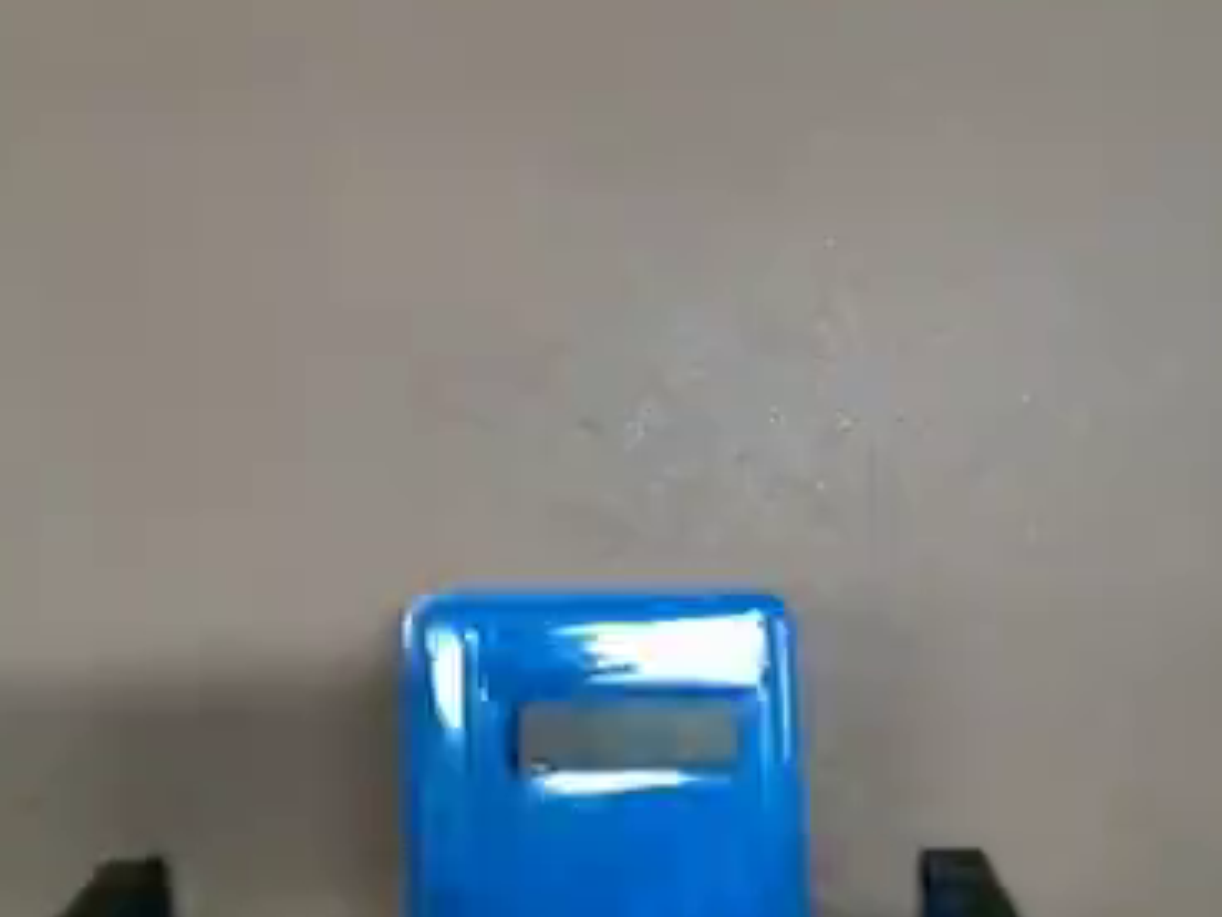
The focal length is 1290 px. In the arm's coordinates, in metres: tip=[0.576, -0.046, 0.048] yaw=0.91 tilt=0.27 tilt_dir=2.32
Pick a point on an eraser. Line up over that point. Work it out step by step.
Eraser: at (609, 872)
Going straight down, the gripper lands at: (558, 855)
Gap right in the picture: about 0.006 m
Gap up in the picture: about -0.003 m
Picture right, in the arm's axes = (cos(yaw), sin(yaw)) = (cos(0.91), sin(0.91)) = (0.614, 0.790)
Picture up, in the arm's axes = (-sin(yaw), cos(yaw)) = (-0.790, 0.614)
Move = gap right * picture right + gap up * picture up = 0.006 * (0.614, 0.790) + (-0.003) * (-0.790, 0.614) = (0.006, 0.003) m
Goal = tip + move = (0.576, -0.046) + (0.006, 0.003) = (0.582, -0.043) m
Distance to move = sqrt(0.006^2 + 0.003^2) = 0.007 m
Already lined up (within 0.02 m)? 0.007 < 0.02, so yes
